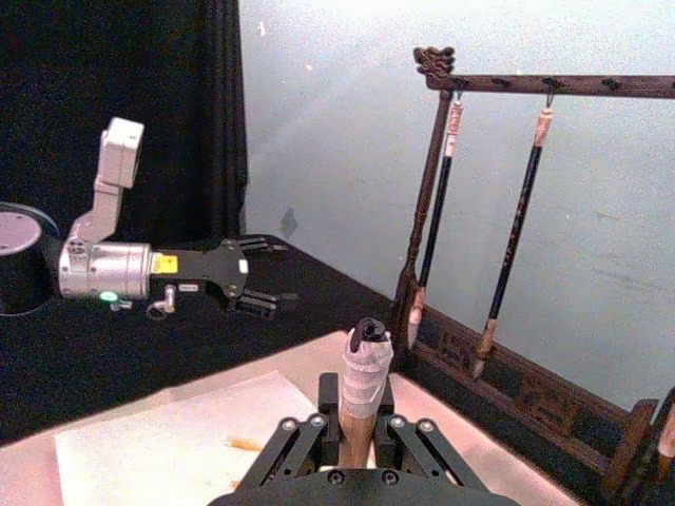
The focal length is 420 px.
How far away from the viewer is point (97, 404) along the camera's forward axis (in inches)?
16.94

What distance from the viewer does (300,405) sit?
0.44m

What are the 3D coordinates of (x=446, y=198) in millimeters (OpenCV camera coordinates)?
(162, -80, 605)

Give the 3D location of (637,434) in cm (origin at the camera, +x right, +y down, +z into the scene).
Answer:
(21.9, 13.2, 29.8)

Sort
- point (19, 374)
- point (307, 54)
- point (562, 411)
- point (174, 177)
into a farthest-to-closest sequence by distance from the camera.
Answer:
point (174, 177)
point (307, 54)
point (19, 374)
point (562, 411)

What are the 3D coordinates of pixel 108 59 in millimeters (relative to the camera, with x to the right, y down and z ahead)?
(-476, -407, 862)

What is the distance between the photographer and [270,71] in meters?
0.91

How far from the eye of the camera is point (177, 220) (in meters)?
1.03

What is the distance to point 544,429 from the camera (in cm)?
36.1

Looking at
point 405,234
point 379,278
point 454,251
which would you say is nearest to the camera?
point 454,251

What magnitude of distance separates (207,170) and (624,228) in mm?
882

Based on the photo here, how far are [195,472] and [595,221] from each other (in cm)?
47.6

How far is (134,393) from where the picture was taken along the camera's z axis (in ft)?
1.47

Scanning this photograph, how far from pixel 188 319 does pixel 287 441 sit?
0.52m

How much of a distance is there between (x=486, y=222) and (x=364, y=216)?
0.24 m

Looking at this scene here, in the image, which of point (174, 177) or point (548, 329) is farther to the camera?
point (174, 177)

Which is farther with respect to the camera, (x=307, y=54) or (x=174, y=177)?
(x=174, y=177)

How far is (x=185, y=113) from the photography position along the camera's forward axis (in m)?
0.97

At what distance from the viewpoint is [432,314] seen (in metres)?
0.45

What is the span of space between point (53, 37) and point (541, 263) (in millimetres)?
962

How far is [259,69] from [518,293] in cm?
74.0

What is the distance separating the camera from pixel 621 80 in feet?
0.92

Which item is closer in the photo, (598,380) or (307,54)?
(598,380)
